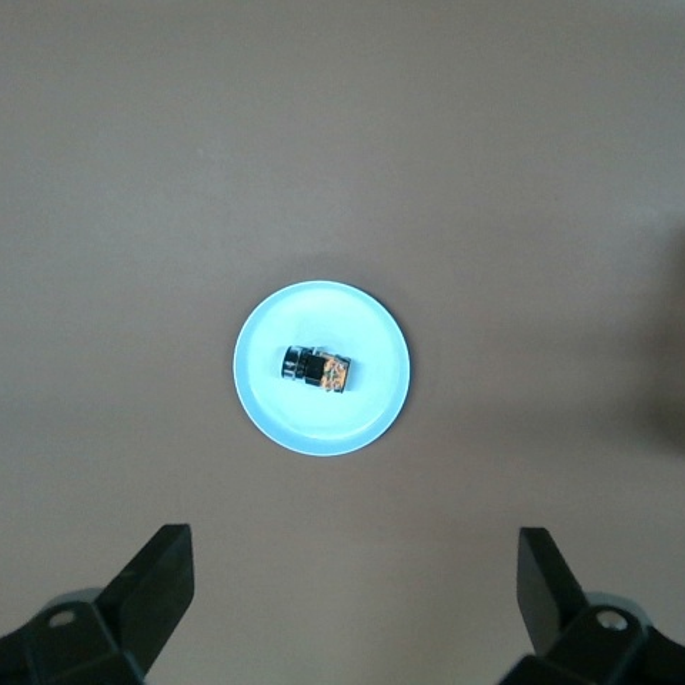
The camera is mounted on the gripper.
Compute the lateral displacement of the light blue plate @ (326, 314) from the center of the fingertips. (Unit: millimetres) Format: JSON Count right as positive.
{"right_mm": -58}
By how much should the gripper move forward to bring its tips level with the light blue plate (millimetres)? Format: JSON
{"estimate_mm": 429}
